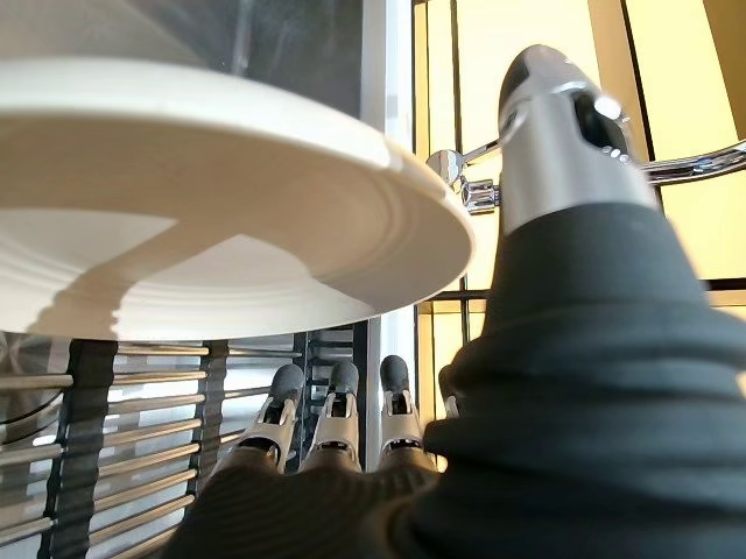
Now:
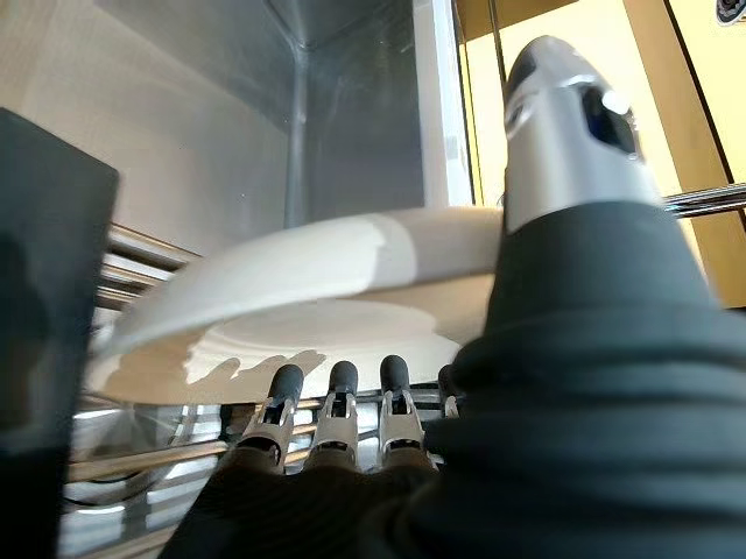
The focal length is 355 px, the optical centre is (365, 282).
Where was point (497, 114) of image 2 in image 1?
[449, 82]
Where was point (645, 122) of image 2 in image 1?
hidden
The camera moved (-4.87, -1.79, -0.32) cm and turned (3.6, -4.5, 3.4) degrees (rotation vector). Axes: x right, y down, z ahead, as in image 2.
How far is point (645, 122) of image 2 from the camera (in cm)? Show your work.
Match in image 1: hidden, so can't triangulate
Depth ≈ 45.5 cm
